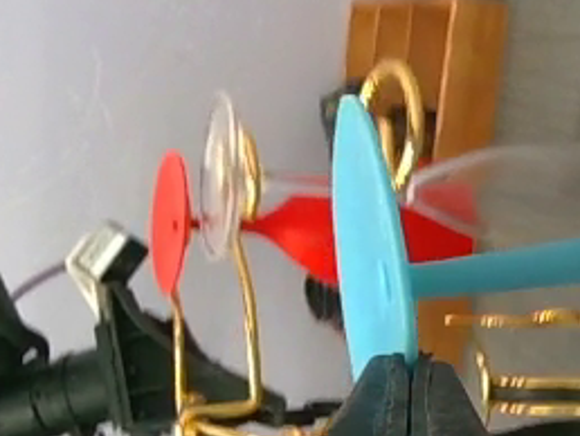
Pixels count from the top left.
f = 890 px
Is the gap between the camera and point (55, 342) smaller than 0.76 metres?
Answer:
no
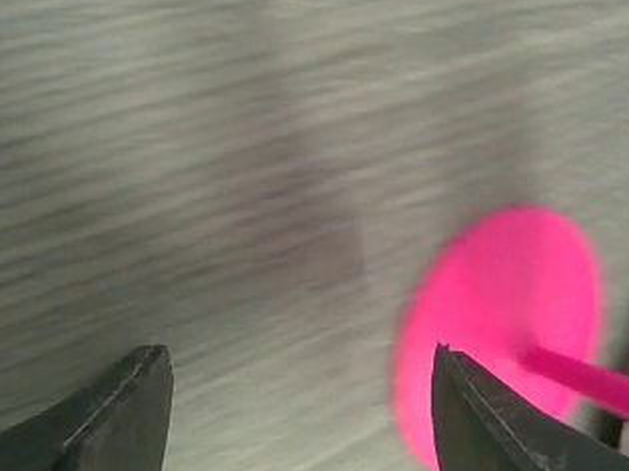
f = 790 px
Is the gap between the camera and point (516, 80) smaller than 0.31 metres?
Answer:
yes
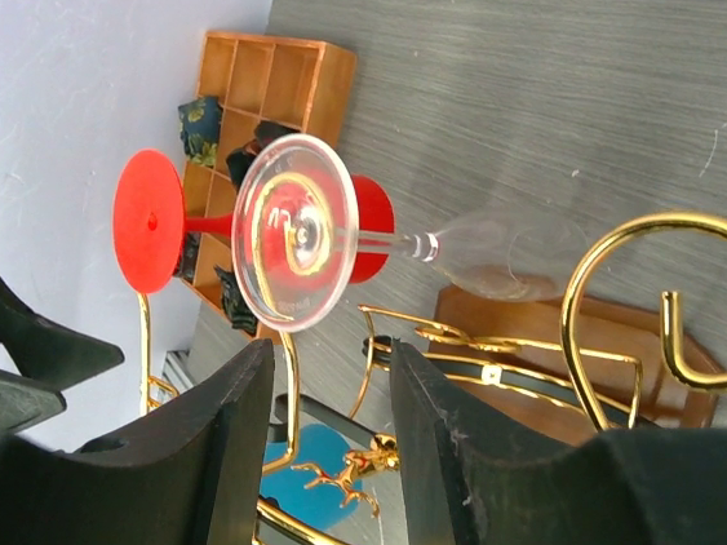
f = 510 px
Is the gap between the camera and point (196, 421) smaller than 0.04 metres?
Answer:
no
